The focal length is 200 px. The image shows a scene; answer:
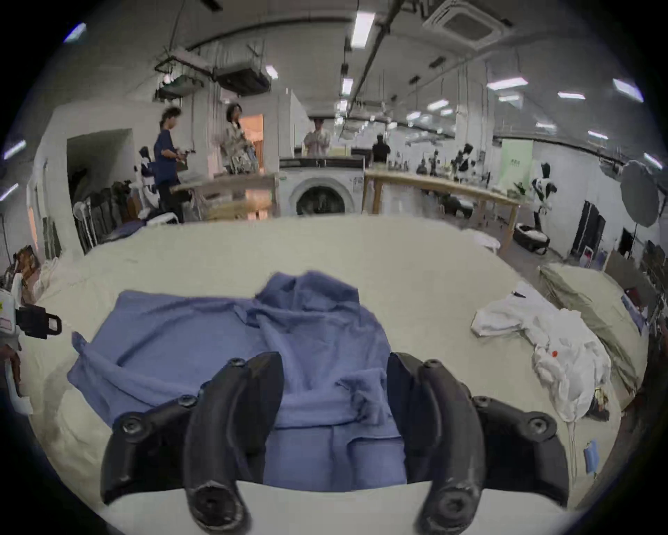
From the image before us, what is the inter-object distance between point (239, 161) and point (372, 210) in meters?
1.131

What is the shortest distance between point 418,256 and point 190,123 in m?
6.951

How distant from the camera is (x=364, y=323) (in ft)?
1.021

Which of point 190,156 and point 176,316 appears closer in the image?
point 176,316

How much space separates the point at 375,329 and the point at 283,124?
648.7 centimetres

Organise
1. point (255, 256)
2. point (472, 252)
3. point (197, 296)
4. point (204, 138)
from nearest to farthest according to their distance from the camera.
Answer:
point (197, 296), point (255, 256), point (472, 252), point (204, 138)

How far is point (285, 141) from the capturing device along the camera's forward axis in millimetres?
5092

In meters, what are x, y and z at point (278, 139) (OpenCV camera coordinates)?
(-1.688, -3.879, 5.026)

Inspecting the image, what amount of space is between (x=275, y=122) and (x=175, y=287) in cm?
634.2

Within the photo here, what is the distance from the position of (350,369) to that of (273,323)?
0.136m

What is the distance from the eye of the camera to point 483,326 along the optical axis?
28.5 centimetres

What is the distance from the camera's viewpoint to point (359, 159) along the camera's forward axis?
119.2 cm

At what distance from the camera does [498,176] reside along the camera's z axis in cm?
339.0

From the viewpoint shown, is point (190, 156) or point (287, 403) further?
point (190, 156)

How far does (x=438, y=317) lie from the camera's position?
0.333 meters

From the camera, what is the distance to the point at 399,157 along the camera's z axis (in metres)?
6.279

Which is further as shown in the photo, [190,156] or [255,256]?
[190,156]

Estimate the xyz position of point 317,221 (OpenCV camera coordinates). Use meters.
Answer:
(-0.070, -0.189, 0.799)

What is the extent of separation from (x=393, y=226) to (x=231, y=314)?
26.37 inches

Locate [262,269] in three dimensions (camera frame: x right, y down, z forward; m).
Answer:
(-0.177, 0.005, 0.467)

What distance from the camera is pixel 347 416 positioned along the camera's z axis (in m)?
0.185

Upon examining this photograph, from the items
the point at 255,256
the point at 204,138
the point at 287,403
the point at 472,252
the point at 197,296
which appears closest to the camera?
the point at 287,403

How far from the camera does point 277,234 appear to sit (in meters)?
0.668
